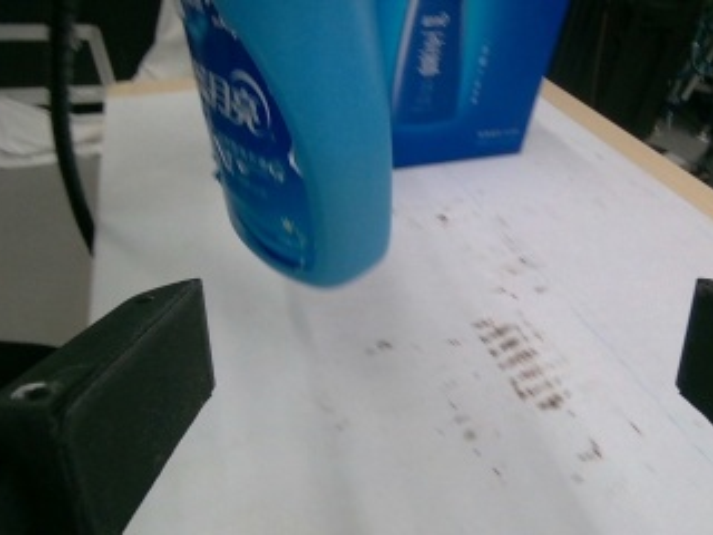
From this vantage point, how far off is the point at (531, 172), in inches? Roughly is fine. 18
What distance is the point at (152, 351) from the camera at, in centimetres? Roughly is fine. 7
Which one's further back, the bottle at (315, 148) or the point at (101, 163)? point at (101, 163)
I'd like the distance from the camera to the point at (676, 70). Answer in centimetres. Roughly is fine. 182
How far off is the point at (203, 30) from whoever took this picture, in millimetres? 130
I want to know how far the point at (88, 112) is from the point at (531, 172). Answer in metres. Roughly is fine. 1.84
